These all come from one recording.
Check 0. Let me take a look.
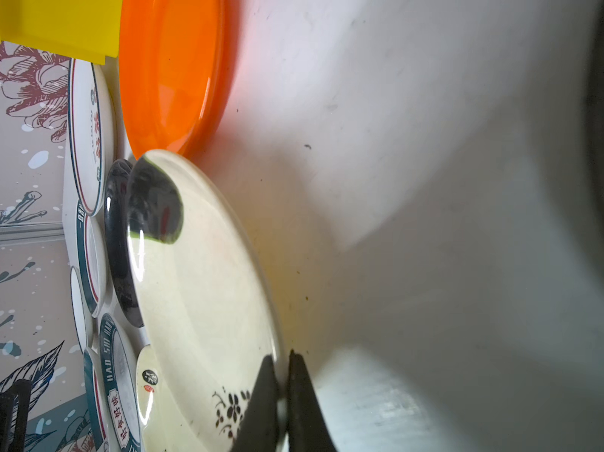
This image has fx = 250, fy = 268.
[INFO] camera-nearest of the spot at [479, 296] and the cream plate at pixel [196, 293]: the spot at [479, 296]
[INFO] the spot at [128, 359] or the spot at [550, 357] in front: the spot at [550, 357]
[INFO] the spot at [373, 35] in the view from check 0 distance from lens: 8.3 cm
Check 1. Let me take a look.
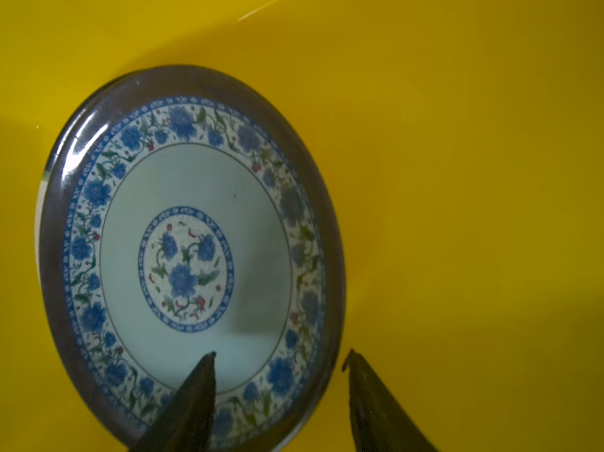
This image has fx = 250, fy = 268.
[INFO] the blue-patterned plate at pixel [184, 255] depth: 11.3 cm
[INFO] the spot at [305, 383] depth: 9.0 cm
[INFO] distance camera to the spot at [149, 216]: 11.7 cm
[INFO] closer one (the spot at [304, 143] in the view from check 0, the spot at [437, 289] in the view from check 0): the spot at [437, 289] in the view from check 0
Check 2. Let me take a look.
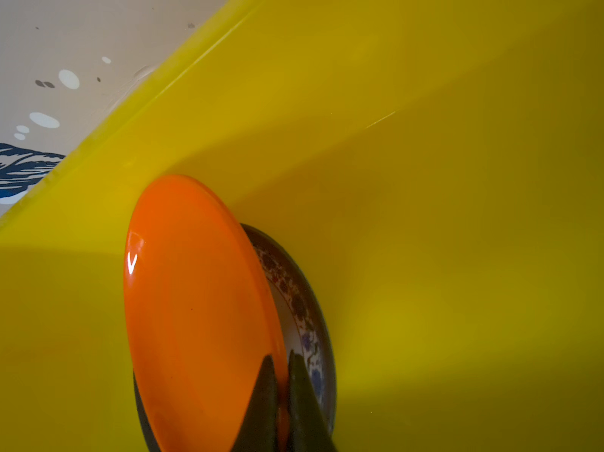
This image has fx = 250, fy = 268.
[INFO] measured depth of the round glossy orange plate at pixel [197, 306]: 13.2 cm
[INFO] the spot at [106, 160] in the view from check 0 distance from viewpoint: 25.3 cm
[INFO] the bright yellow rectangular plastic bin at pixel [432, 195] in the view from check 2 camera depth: 13.8 cm
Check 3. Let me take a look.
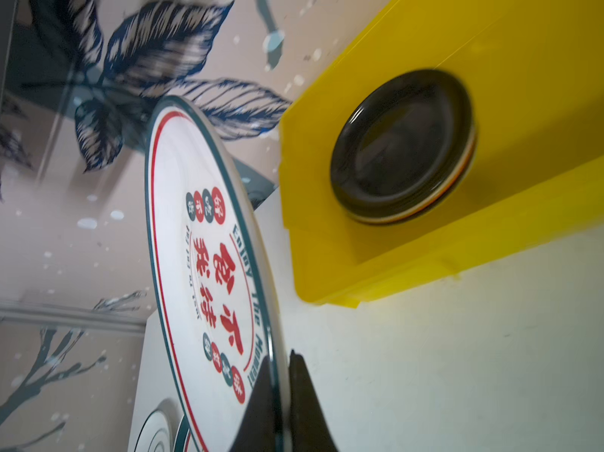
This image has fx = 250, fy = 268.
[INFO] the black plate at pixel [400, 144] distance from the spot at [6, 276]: 80.7 cm
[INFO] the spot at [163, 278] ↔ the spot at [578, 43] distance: 39.3 cm
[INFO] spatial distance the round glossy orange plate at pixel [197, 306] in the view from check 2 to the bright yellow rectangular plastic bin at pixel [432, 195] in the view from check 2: 13.4 cm
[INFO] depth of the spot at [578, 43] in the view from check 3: 22.6 cm
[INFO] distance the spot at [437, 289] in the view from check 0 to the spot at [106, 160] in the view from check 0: 31.4 cm
